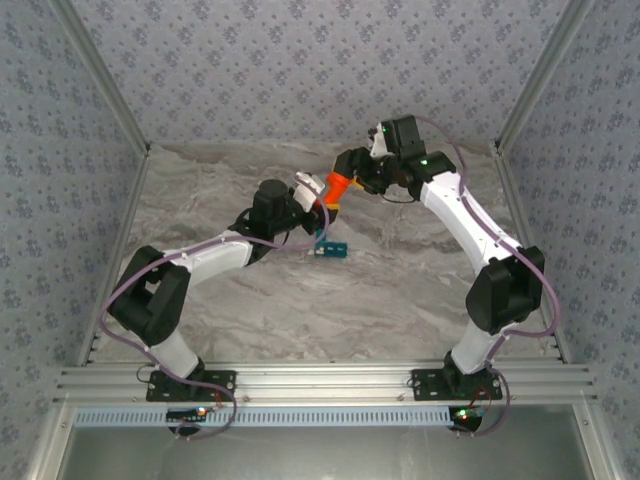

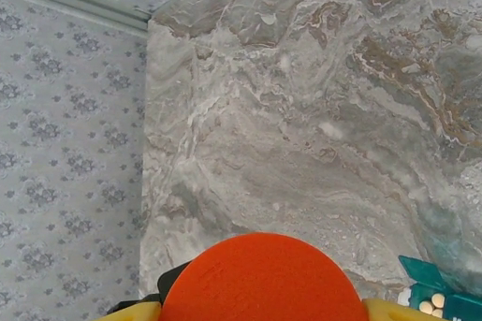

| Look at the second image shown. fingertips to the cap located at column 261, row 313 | 1.3 cm |
